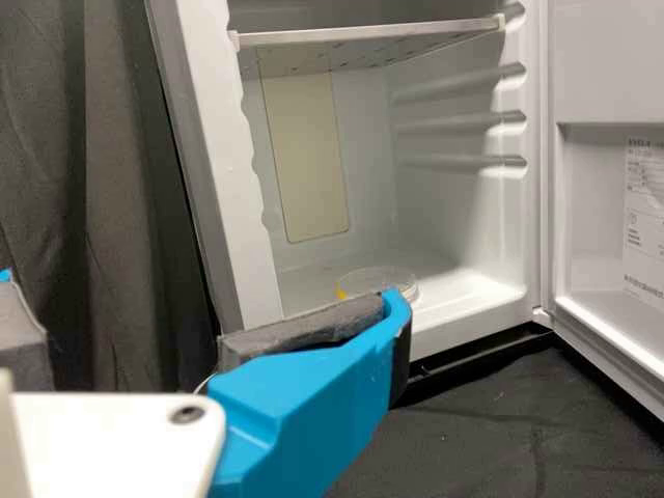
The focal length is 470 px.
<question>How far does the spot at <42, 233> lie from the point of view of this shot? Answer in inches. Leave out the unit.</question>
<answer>27.2</answer>
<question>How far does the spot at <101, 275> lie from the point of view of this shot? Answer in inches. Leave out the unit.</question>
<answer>28.6</answer>
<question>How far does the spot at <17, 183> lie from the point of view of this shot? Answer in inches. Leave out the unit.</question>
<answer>26.3</answer>
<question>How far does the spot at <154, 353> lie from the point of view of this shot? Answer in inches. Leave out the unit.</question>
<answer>29.8</answer>
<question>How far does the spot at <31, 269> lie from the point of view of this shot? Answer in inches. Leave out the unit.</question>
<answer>26.9</answer>
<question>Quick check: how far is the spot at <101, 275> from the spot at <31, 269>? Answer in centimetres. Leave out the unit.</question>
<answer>9.2</answer>
